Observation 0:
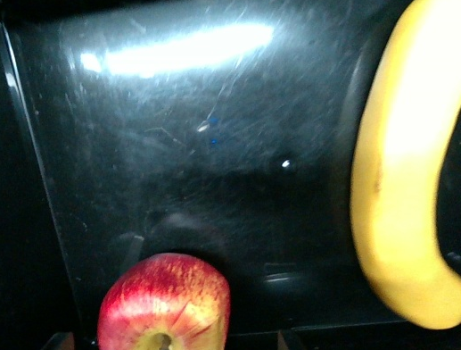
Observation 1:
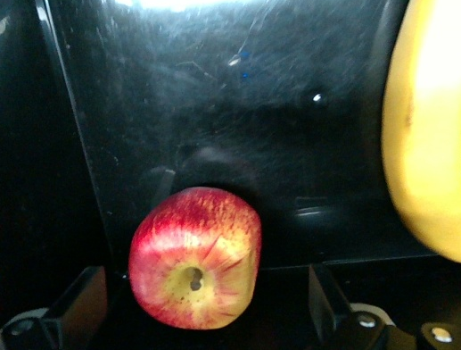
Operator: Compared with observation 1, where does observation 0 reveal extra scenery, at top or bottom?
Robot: top
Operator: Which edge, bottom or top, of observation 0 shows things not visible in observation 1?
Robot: top
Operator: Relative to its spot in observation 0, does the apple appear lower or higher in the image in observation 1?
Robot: higher
